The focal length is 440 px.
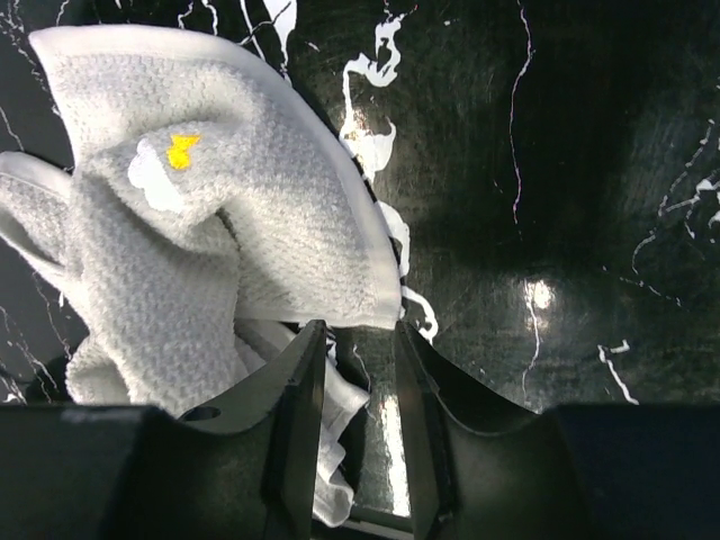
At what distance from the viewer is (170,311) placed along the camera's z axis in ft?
0.525

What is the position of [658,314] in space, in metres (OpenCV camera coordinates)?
(0.105, 0.014, 0.156)

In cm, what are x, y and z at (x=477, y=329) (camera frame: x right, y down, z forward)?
(4.7, 2.3, 18.3)

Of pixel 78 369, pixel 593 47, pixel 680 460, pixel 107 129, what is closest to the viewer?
pixel 680 460

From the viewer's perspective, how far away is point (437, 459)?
69 millimetres

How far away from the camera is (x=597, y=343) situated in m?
0.168

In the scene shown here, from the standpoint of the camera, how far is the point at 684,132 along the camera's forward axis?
0.132 meters

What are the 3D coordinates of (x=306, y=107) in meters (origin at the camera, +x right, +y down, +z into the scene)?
(-0.022, -0.065, 0.170)

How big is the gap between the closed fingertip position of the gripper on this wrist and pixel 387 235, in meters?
0.049

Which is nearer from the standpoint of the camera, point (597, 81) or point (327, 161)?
point (597, 81)

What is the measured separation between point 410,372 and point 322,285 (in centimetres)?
9.3

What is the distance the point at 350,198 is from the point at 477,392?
10.9cm

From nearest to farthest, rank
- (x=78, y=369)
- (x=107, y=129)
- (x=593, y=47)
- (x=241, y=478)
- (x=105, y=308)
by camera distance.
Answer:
(x=241, y=478) → (x=593, y=47) → (x=105, y=308) → (x=107, y=129) → (x=78, y=369)

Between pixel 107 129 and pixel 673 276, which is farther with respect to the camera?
pixel 107 129

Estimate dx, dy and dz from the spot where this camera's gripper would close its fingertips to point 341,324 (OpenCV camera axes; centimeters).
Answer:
(-0.9, 0.4, 5.4)

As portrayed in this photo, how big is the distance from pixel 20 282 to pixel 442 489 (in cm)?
32.7

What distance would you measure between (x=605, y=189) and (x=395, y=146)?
74mm

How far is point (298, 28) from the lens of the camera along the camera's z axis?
160 mm

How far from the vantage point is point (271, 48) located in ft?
0.548

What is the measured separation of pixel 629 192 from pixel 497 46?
0.211ft

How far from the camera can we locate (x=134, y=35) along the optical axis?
0.597ft

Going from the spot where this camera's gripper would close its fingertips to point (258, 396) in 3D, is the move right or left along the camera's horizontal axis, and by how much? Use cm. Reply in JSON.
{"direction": "left", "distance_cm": 1.9}

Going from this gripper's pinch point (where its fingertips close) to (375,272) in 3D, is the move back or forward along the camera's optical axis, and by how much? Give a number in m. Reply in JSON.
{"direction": "forward", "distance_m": 0.039}

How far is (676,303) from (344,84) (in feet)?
0.465

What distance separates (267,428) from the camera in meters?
0.066

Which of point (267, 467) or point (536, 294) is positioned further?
point (536, 294)

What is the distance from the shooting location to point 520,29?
5.39 inches
